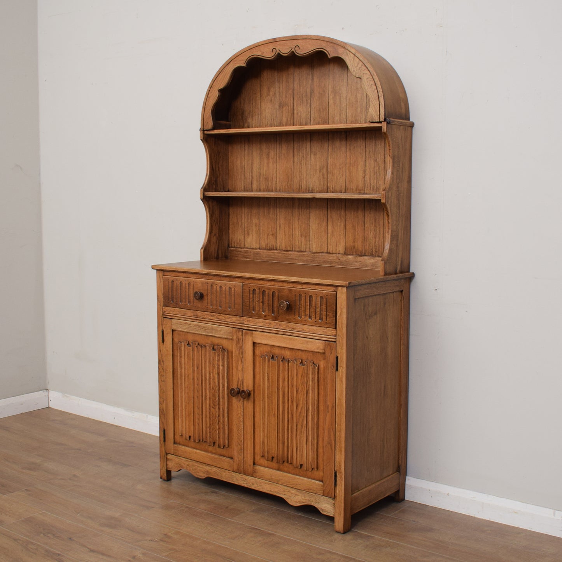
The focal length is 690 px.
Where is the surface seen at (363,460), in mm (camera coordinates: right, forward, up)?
(357, 2984, -773)

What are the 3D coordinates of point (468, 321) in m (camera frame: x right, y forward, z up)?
(0.83, 3.07, -0.18)

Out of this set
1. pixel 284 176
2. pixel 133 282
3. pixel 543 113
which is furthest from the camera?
pixel 133 282

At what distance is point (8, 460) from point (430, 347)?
232 centimetres

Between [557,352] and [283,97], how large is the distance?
178cm

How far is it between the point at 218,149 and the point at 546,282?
178 centimetres

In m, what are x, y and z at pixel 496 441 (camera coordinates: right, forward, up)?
(0.94, 3.03, -0.70)

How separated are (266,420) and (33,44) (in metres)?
3.06

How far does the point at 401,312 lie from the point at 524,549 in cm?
109

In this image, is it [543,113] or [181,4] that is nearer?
[543,113]

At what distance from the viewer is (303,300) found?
292cm

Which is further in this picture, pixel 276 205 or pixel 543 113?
pixel 276 205

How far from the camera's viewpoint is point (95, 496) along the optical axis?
3.26 metres

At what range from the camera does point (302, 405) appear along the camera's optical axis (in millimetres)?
2969

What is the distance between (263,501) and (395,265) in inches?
49.5

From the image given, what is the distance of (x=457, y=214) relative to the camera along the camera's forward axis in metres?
3.06

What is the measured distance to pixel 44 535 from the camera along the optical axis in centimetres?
287

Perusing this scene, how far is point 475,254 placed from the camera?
303 centimetres

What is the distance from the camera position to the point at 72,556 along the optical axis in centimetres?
270

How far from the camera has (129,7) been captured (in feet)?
13.4

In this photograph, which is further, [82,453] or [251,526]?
[82,453]

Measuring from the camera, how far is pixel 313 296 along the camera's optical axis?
2881 millimetres

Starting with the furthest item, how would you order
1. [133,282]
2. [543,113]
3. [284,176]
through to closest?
[133,282] → [284,176] → [543,113]
